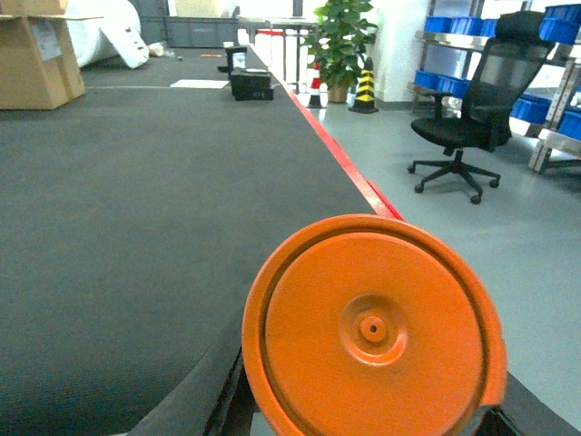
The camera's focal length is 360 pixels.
What's the camera's distance to the surface at (72, 62)?
(a) 58.4 centimetres
(b) 122.4 centimetres
=> (b)
What's the camera's distance to the surface at (489, 396)?
(a) 3.8 centimetres
(b) 6.3 centimetres
(c) 10.4 centimetres
=> (b)
What's the camera's distance to the surface at (223, 84)?
(a) 276.7 centimetres
(b) 85.0 centimetres
(c) 153.4 centimetres
=> (c)
What's the camera's distance to the surface at (195, 250)?
(a) 128.2 centimetres
(b) 50.0 centimetres
(c) 80.1 centimetres
(d) 205.3 centimetres
=> (b)
What's the camera's distance to the surface at (280, 222)?
(a) 23.1 centimetres
(b) 36.6 centimetres
(c) 57.8 centimetres
=> (c)
